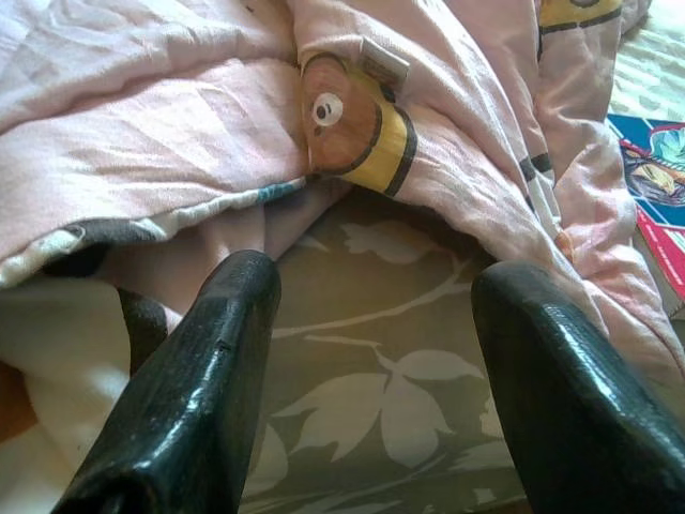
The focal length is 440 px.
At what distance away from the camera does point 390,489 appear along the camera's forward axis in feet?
0.775

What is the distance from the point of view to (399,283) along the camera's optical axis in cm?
18.8

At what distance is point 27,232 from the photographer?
98mm

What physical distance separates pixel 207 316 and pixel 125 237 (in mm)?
52

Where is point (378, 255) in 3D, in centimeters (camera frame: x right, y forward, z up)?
(1.7, 19.0, 0.0)

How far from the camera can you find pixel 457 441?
19.6cm

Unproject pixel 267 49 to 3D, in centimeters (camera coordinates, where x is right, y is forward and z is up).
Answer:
(-2.9, 17.4, 8.3)

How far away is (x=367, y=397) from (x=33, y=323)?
4.84 inches

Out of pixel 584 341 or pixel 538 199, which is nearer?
pixel 584 341

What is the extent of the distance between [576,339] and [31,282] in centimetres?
11.5

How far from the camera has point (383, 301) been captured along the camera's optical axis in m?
0.185

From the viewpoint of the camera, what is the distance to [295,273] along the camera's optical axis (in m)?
0.179

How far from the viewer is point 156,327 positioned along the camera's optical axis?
11.6cm

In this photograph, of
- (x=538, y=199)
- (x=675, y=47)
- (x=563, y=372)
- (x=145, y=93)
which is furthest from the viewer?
(x=675, y=47)

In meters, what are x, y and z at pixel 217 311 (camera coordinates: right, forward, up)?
(-0.020, 0.071, -0.009)

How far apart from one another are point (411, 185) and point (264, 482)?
0.135 m

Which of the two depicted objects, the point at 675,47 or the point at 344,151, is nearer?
the point at 344,151

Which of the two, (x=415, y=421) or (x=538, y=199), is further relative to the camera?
(x=538, y=199)

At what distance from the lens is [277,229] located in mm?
162

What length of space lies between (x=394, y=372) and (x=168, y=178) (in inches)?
4.65

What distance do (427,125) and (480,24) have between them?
117 mm

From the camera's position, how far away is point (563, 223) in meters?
0.224

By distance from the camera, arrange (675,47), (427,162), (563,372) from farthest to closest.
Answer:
(675,47) → (427,162) → (563,372)
